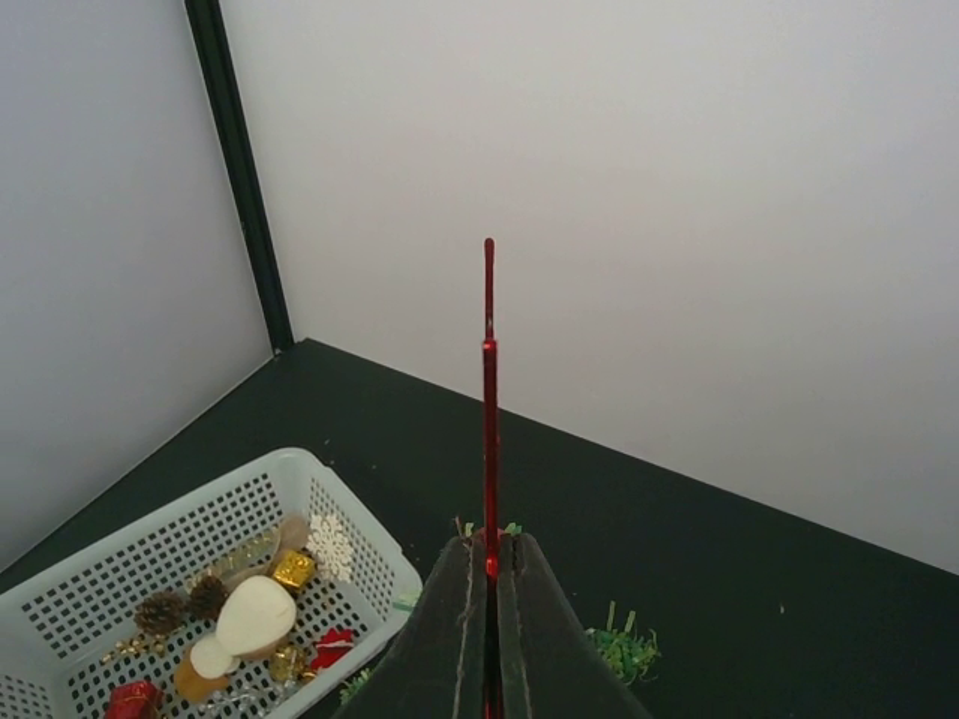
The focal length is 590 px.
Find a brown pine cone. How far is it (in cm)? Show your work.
Location: (207, 598)
Edges: (198, 617), (217, 578)
Span in pixels = sqrt((217 - 198)^2 + (617 - 578)^2) = 43 px
Real span ≈ 4.3 cm
Depth = focal length * real span / span in pixels = 590 * 4.3 / 43 = 59.0 cm
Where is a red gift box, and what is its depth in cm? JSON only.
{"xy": [334, 644], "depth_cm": 59.5}
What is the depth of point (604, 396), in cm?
77.3
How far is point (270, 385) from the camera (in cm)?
93.0
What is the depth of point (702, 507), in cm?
74.2
